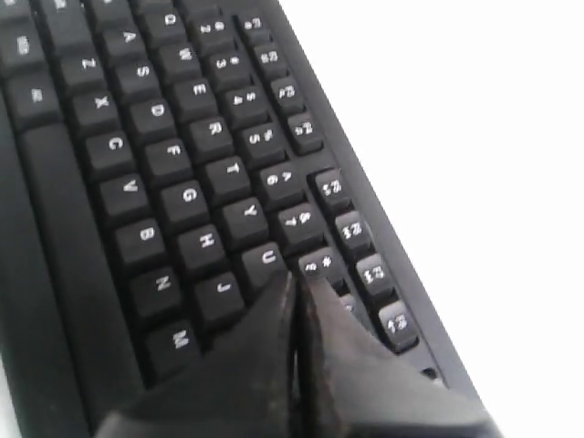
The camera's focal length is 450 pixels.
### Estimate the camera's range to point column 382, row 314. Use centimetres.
16.9 cm.

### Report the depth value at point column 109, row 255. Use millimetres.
160 mm.

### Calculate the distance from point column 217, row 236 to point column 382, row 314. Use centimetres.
6.8 cm.

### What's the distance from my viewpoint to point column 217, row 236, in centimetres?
16.8 cm.

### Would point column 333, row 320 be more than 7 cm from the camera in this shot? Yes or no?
Yes.

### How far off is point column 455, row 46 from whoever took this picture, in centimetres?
26.9 cm.

